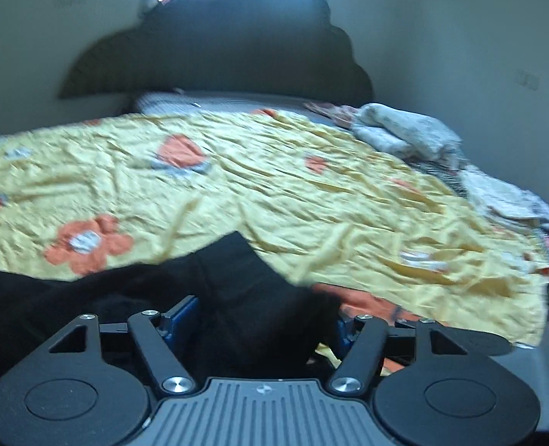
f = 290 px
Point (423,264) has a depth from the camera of 13 in.
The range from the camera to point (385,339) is 3 in.
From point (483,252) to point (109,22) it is 63 in.
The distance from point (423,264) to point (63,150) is 25 in.
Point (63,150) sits 17 in from the camera.
